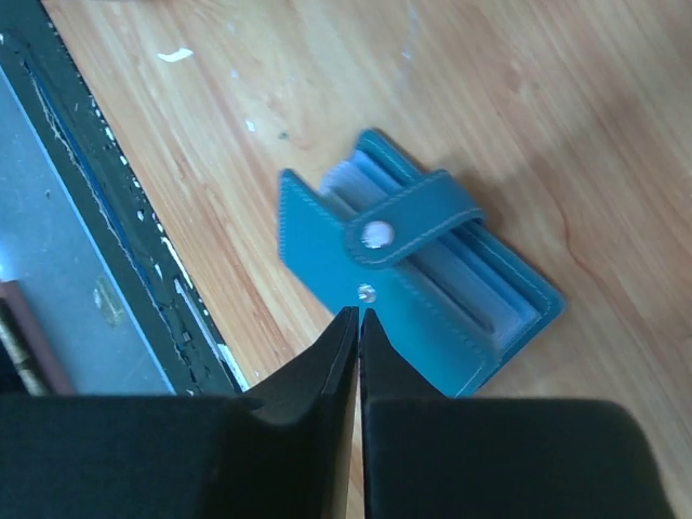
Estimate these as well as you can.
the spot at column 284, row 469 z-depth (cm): 5.1
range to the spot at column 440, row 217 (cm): 15.7
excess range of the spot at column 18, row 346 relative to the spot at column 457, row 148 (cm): 47.2
